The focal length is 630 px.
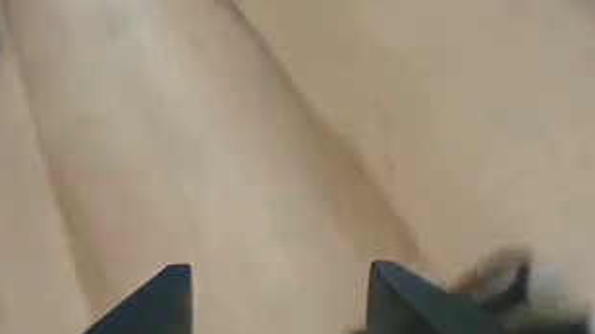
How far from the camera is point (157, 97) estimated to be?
13.17 inches

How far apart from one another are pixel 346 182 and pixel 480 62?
7.6cm

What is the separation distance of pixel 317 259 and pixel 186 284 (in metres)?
0.165

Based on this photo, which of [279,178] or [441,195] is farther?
[279,178]

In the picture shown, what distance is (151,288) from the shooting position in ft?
0.294

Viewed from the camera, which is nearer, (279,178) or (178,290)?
(178,290)

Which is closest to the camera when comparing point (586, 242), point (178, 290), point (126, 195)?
point (178, 290)

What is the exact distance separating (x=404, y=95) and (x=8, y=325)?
217mm

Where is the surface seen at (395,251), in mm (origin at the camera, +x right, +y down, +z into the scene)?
(37, 33, 247)

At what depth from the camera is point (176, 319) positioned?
8.2 cm

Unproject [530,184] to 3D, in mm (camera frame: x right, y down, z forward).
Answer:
(85, 7, 242)

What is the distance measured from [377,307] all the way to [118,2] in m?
0.338

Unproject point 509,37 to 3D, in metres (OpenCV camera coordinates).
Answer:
(0.088, -0.054, 0.278)

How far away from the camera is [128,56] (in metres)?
0.359

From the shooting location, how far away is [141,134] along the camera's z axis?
1.065 feet

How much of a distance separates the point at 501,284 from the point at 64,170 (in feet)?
0.746

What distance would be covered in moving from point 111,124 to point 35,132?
5.5 cm

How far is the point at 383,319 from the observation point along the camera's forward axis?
0.098m

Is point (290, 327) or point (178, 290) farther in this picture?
point (290, 327)

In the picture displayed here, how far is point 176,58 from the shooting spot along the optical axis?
1.129ft

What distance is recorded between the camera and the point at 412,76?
0.284m

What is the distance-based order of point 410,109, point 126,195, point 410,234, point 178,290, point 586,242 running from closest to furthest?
point 178,290 → point 586,242 → point 410,234 → point 410,109 → point 126,195

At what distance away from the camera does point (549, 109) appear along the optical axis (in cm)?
25.5
